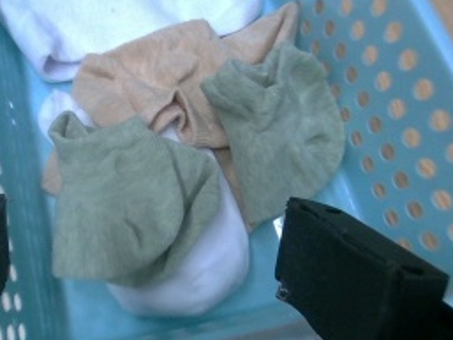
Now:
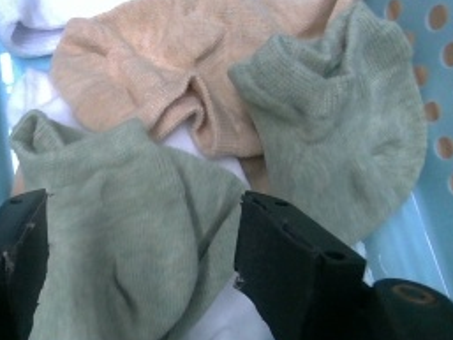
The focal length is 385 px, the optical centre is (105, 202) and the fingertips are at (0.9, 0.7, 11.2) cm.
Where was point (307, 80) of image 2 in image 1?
[251, 87]
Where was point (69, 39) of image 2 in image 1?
[85, 68]
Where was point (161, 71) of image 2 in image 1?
[154, 89]
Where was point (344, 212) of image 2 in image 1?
[287, 181]
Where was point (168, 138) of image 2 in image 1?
[160, 133]
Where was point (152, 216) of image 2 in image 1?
[150, 180]
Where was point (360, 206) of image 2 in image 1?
[299, 178]
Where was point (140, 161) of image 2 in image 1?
[141, 143]
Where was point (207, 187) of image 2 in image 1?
[188, 163]
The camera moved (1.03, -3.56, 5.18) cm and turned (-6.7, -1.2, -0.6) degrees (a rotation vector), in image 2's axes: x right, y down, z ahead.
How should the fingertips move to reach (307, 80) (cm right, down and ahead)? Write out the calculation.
Same point in image 1: (251, 87)
Lens distortion: small
Without the rotation = (251, 87) rotated by (6.7, 1.2, 0.6) degrees = (268, 36)
Disparity in y = 36 - 80 = -44 px
Pixels from centre = 36 - 202 = -166 px
Depth = (focal length * move down - pixels from centre * move ahead) / disparity = (385 * (-3.56) - (-166) * 5.18) / (-44) = (-1370.6 - (-859.88)) / (-44) = -510.72 / (-44) = 11.6 cm
Right of the camera = (x - centre x) * depth / focal length = (307 - 105) * 11.6 / 385 = 6.1 cm
Down from the camera = (y - centre y) * depth / focal length = (80 - 202) * 11.6 / 385 = -3.7 cm
Offset = (right, down, depth) - fingertips = (6.1, -3.7, 11.6) - (0.9, 0.7, 11.2) = (5.2, -4.4, 0.4) cm
Is that point where the fingertips would close? no
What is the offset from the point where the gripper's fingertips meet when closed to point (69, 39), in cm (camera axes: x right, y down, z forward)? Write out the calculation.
Same point in image 1: (85, 68)
Lens distortion: small
Without the rotation = (85, 68) rotated by (6.7, 1.2, 0.6) degrees = (94, 15)
Disparity in x = 94 - 69 = 25 px
Pixels from centre = 94 - 105 = -11 px
Depth = (focal length * move right - pixels from centre * move ahead) / disparity = (385 * 1.03 - (-11) * 5.18) / 25 = (396.55 - (-56.98)) / 25 = 453.53 / 25 = 18.1 cm
Right of the camera = (x - centre x) * depth / focal length = (69 - 105) * 18.1 / 385 = -1.7 cm
Down from the camera = (y - centre y) * depth / focal length = (39 - 202) * 18.1 / 385 = -7.7 cm
Offset = (right, down, depth) - fingertips = (-1.7, -7.7, 18.1) - (0.9, 0.7, 11.2) = (-2.6, -8.4, 6.9) cm
Is that point where the fingertips would close? no
